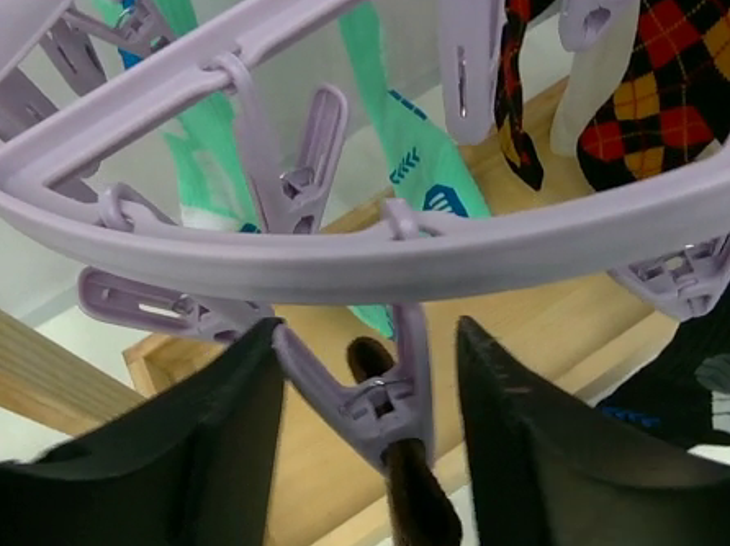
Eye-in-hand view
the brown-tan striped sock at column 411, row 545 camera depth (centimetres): 12.4
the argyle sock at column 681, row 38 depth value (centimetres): 37.4
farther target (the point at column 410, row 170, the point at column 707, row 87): point at column 410, row 170
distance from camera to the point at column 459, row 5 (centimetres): 17.0
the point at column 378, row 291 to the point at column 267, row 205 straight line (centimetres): 5.3
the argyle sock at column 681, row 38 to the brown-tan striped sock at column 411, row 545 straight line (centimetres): 36.2
